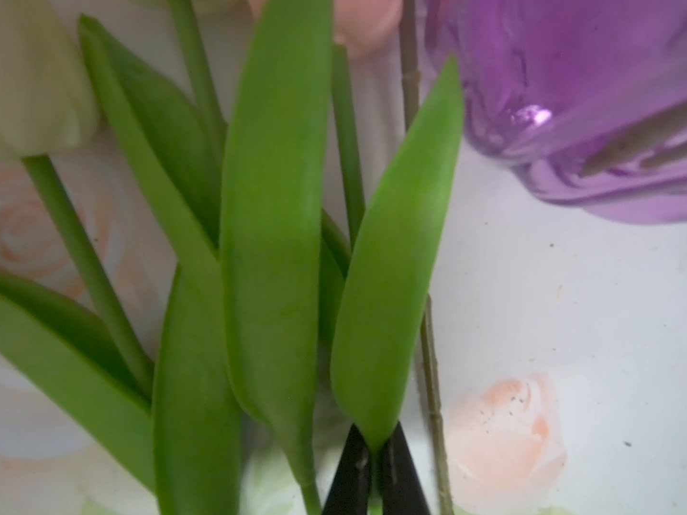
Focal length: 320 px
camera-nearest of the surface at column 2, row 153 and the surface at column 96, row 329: the surface at column 2, row 153
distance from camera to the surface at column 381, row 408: 3.0 inches
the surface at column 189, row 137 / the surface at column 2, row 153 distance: 1.3 inches
